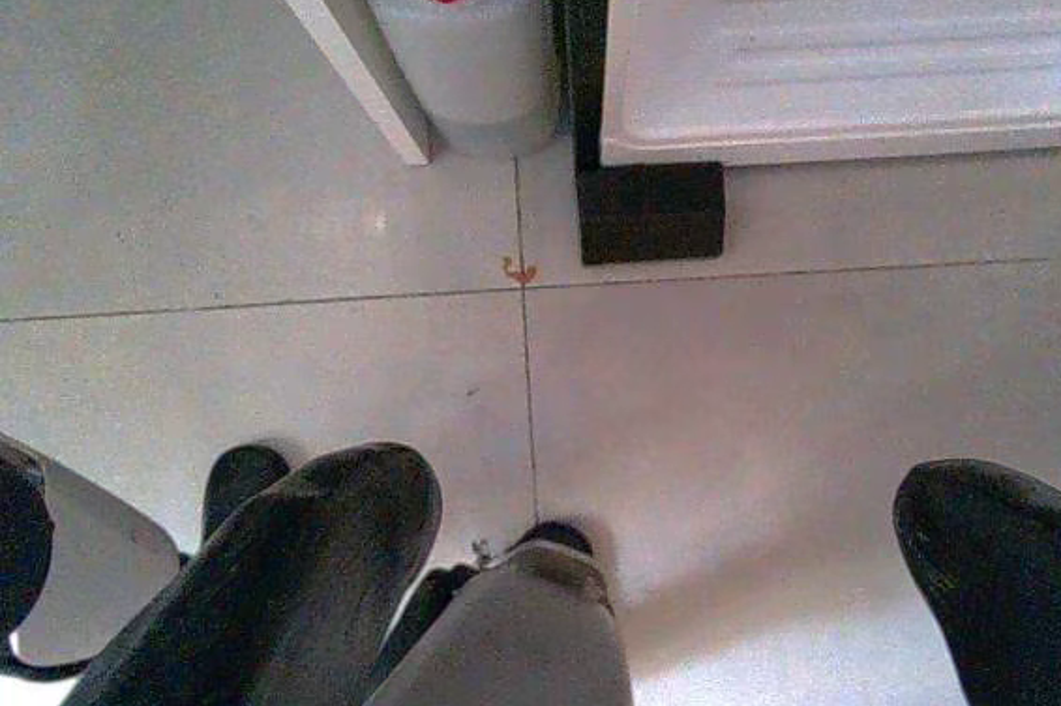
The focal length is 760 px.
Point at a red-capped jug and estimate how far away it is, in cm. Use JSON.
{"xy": [460, 44], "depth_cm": 45.0}
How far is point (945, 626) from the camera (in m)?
0.092
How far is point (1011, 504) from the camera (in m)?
0.081
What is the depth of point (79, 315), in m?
0.613
